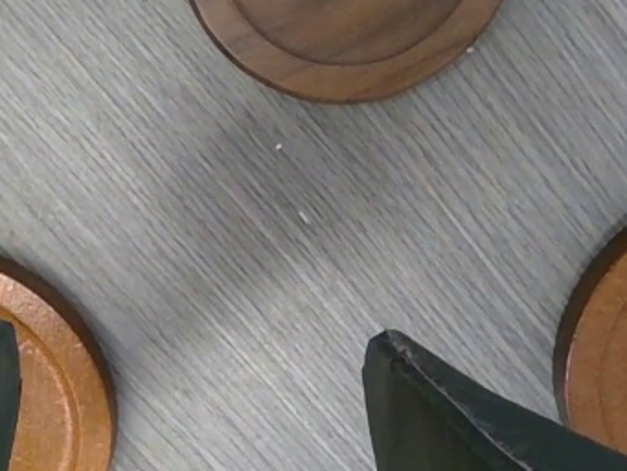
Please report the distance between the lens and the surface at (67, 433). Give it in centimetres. 23.3 centimetres
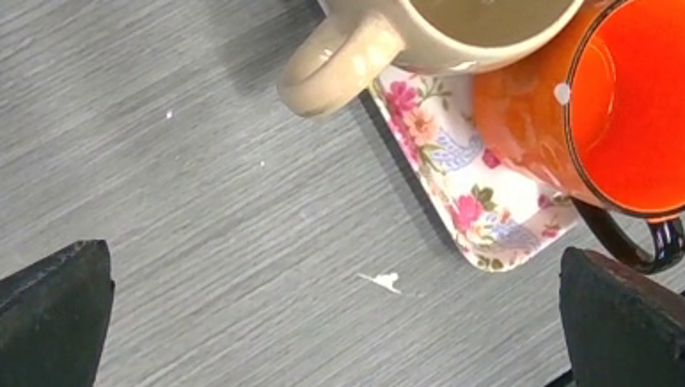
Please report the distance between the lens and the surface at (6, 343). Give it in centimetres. 10.6 centimetres
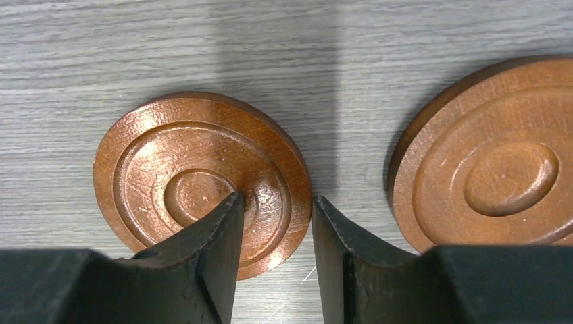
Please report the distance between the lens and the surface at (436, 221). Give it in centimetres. 14.5 centimetres
